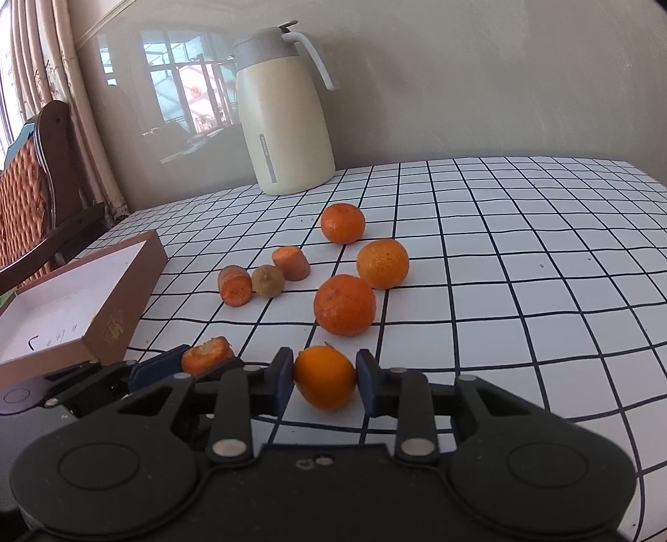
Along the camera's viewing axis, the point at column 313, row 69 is 473 millimetres out.
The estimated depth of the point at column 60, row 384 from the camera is 119 millimetres.
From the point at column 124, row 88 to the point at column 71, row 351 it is 712 millimetres.
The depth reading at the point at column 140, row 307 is 281 millimetres.
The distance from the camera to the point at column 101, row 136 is 648 millimetres.
